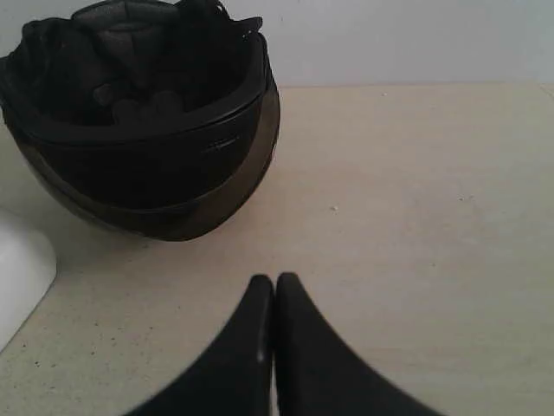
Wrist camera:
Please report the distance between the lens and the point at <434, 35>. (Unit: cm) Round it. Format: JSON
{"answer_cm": 60}
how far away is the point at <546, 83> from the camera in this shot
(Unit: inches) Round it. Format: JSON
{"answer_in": 25}
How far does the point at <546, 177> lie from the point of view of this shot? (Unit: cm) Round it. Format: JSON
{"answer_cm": 44}
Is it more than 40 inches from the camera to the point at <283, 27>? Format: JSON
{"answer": false}
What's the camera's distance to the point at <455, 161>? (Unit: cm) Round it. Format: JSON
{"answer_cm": 47}
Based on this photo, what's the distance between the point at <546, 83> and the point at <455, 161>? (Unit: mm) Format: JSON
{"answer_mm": 287}
